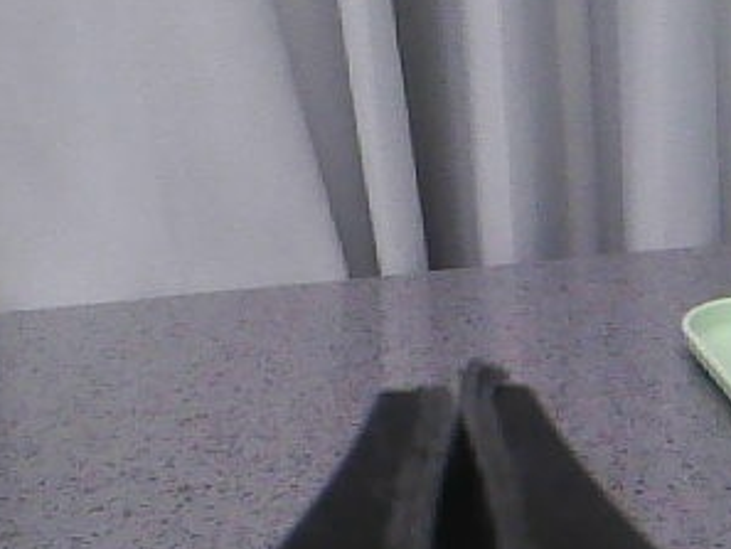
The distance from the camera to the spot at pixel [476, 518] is 4.4 in.
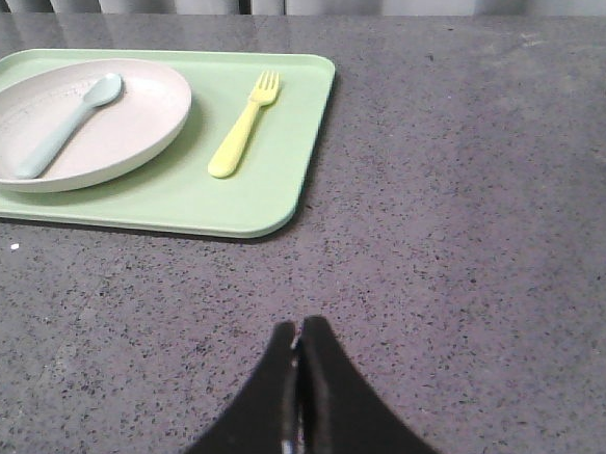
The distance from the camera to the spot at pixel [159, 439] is 10.0 in.
